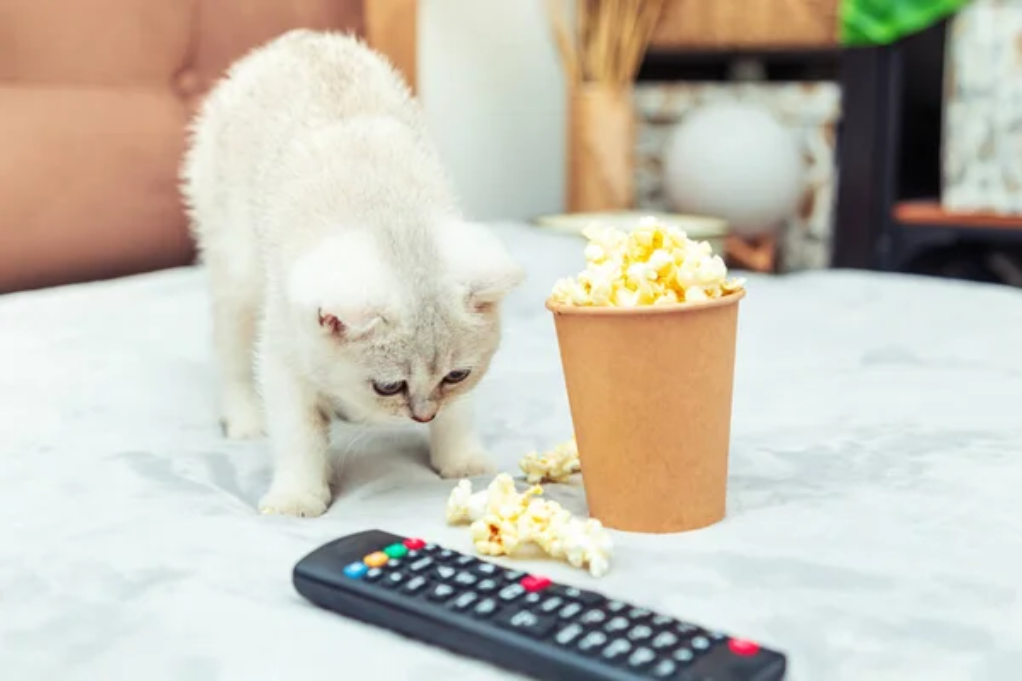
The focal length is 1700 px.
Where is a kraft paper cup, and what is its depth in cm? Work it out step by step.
Position in the image: (651, 409)
Edges: (643, 307), (661, 532)
Apparent size = √((661 − 643)² + (532 − 307)²) = 226 px
True size ≈ 10.0 cm
Depth = focal length × true size ÷ apparent size = 1700 × 10.0 ÷ 226 = 75.2 cm
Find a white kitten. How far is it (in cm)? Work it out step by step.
Position in the image: (336, 263)
Edges: (285, 34), (442, 474)
Apparent size = √((442 − 285)² + (474 − 34)²) = 467 px
True size ≈ 24.2 cm
Depth = focal length × true size ÷ apparent size = 1700 × 24.2 ÷ 467 = 88.1 cm
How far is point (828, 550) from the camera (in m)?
0.733
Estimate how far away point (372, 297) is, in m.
0.793
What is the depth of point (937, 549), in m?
0.734
